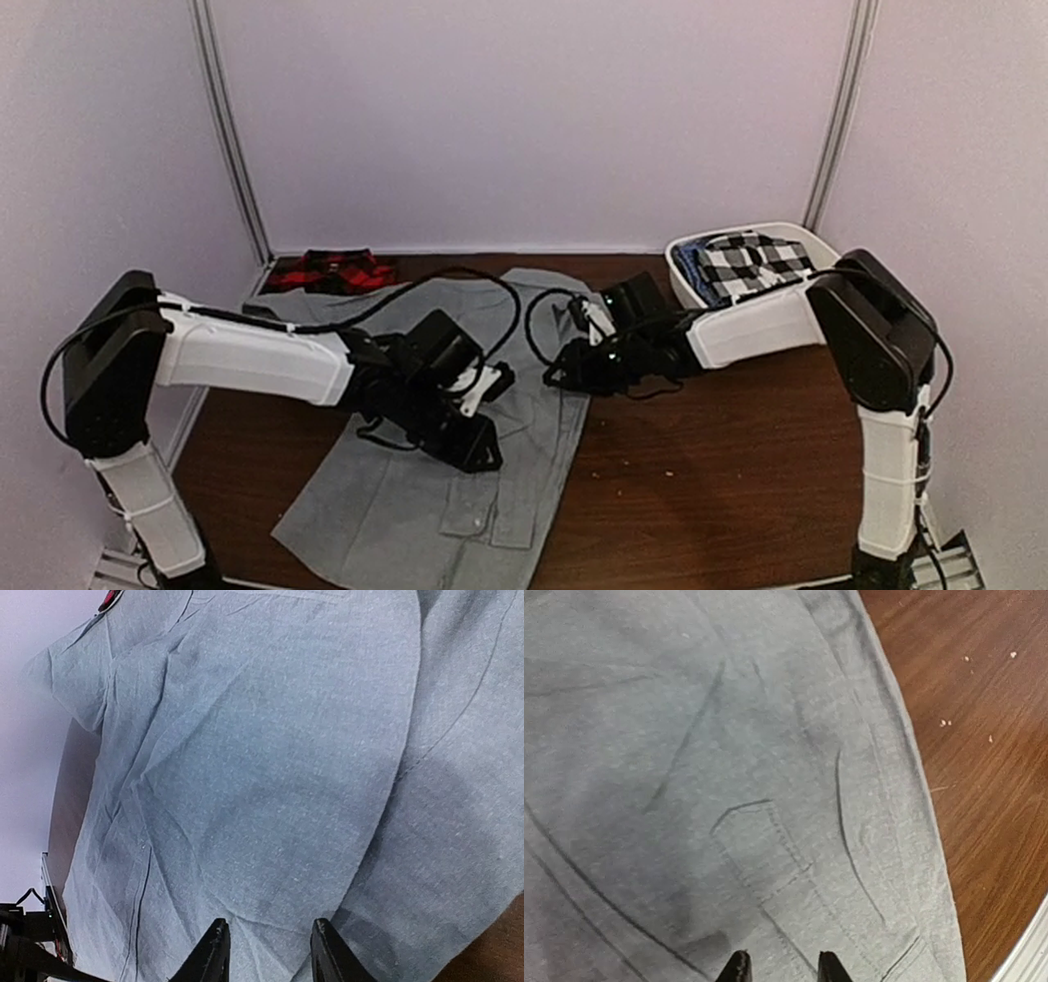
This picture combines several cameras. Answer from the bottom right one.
**Distance, point [717, 860] to the stitched sleeve placket at pixel [757, 843] in inches?**
0.6 in.

**Distance, point [958, 688] to point [632, 913]?
Options: 7.6 in | 3.5 in**
7.6 in

**Distance, point [965, 917] to point [896, 733]?
Options: 1.6 in | 2.7 in | 4.7 in**
4.7 in

**Distance, point [736, 855] to point [956, 646]?
Options: 6.6 in | 13.8 in | 3.2 in**
6.6 in

**Camera-to-stitched sleeve placket at pixel [757, 843] range?
Options: 4.8 in | 2.6 in | 8.9 in**
4.8 in

